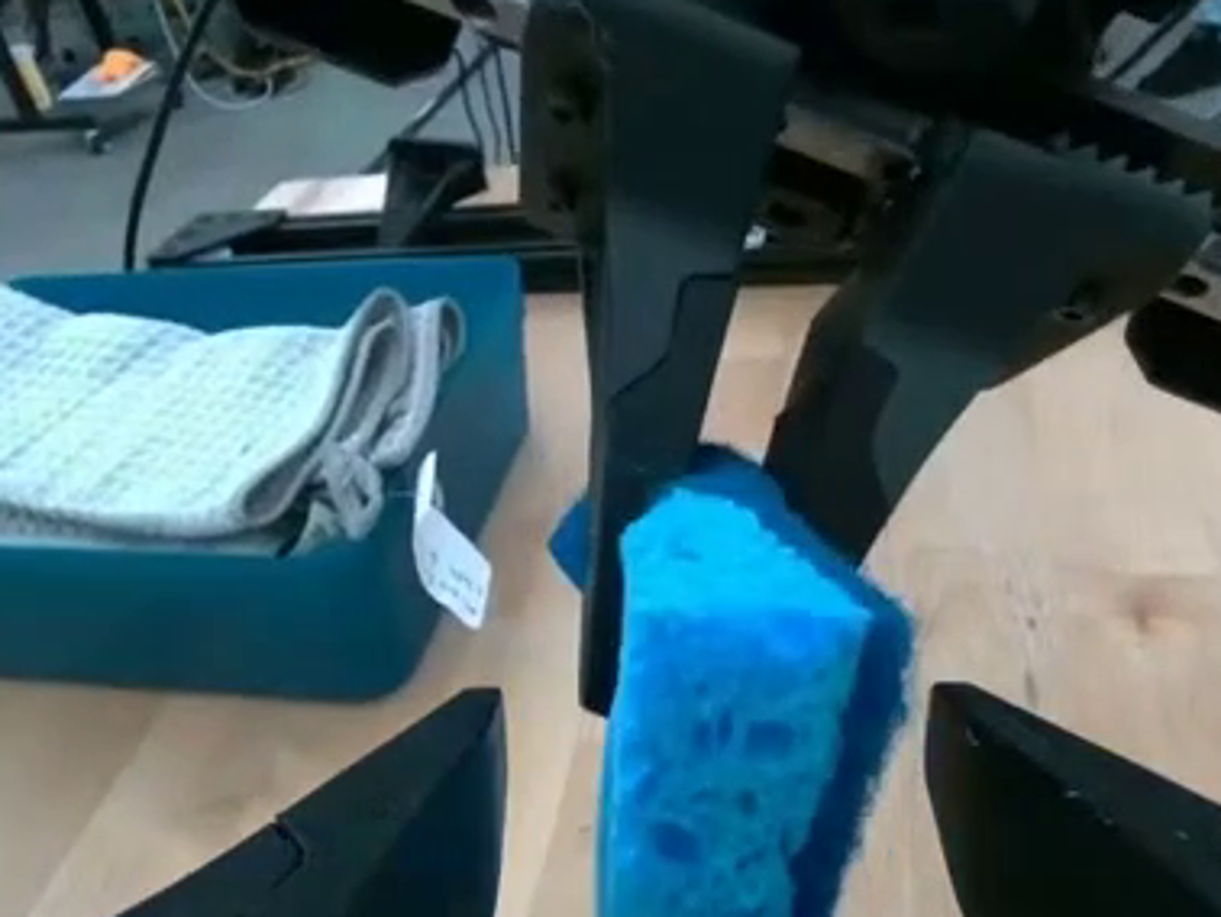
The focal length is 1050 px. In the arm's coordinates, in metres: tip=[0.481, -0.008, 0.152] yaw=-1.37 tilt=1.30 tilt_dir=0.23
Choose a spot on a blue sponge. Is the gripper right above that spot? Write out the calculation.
Blue sponge: at (767, 653)
Going straight down, the gripper lands at: (708, 720)
Offset right in the picture: about 0.004 m
Offset up in the picture: about -0.023 m (as if seen from straight overhead; perspective puts the point's pixel above the landing spot)
Picture right, in the arm's axes = (cos(yaw), sin(yaw)) = (cos(-1.37), sin(-1.37)) = (0.199, -0.980)
Picture up, in the arm's axes = (-sin(yaw), cos(yaw)) = (0.980, 0.199)
Move = offset right * picture right + offset up * picture up = 0.004 * (0.199, -0.980) + (-0.023) * (0.980, 0.199) = (-0.022, -0.008) m
Target = tip + move = (0.481, -0.008) + (-0.022, -0.008) = (0.459, -0.016) m
Distance to move = sqrt((-0.022)^2 + (-0.008)^2) = 0.023 m
Lined up (within 0.02 m)? 0.023 >= 0.02, so no
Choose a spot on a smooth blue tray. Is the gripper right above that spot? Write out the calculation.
Smooth blue tray: at (192, 621)
Going straight down, the gripper lands at: (708, 720)
Offset right in the picture: about -0.149 m
Offset up in the picture: about 0.160 m
Picture right, in the arm's axes = (cos(yaw), sin(yaw)) = (cos(-1.37), sin(-1.37)) = (0.199, -0.980)
Picture up, in the arm's axes = (-sin(yaw), cos(yaw)) = (0.980, 0.199)
Move = offset right * picture right + offset up * picture up = -0.149 * (0.199, -0.980) + 0.160 * (0.980, 0.199) = (0.127, 0.178) m
Target = tip + move = (0.481, -0.008) + (0.127, 0.178) = (0.608, 0.170) m
Distance to move = sqrt(0.127^2 + 0.178^2) = 0.219 m
Lined up (within 0.02 m)? 0.219 >= 0.02, so no
